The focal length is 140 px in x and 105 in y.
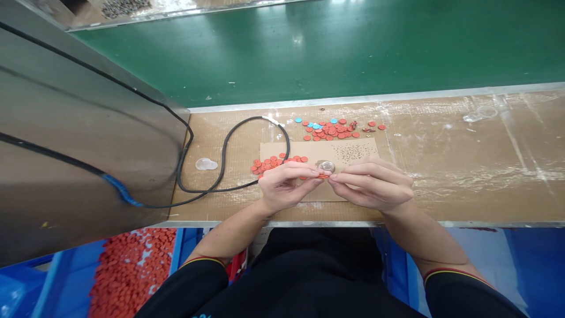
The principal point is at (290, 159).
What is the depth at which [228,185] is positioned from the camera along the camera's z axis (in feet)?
1.138

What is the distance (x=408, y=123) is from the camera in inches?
13.67

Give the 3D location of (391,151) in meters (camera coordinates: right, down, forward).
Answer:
(0.243, -0.027, 0.333)

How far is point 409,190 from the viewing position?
0.477 feet

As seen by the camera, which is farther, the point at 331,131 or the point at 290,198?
the point at 331,131

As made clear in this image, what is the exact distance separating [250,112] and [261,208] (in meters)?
0.340

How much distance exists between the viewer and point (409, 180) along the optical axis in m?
0.152

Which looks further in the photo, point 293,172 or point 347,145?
point 347,145

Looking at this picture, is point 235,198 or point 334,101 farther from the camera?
point 334,101

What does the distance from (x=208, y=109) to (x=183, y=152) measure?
183 mm

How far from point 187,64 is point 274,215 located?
2.355ft

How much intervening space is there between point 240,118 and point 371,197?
0.393 meters

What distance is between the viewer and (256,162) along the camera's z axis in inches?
13.74

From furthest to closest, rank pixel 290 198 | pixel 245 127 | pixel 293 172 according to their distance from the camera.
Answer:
pixel 245 127 > pixel 290 198 > pixel 293 172

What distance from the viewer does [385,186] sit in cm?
14.6

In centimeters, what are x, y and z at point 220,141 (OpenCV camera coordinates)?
(-19.1, -6.4, 37.6)

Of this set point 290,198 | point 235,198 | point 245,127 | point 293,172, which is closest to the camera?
point 293,172

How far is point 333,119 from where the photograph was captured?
1.197 ft

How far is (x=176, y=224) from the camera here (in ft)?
1.087

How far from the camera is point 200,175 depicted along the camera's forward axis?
14.25 inches

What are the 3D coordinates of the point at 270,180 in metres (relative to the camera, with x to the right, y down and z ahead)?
(-0.025, 0.036, 0.181)

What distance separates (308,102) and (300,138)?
0.150m

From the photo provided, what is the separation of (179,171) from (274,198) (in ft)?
1.030
